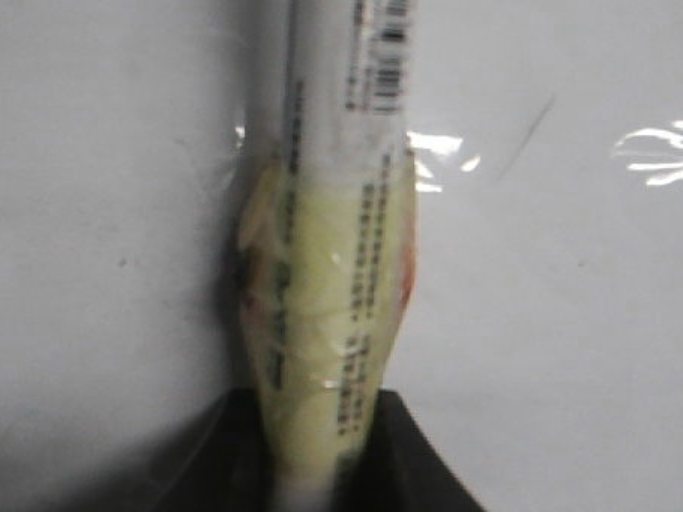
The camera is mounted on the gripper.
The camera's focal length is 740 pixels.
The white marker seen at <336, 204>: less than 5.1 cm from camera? no
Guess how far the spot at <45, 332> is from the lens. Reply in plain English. The spot at <45, 332> has a depth from the camera of 11.3 cm.
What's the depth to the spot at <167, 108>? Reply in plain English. The image puts the spot at <167, 108> at a depth of 11.0 cm.
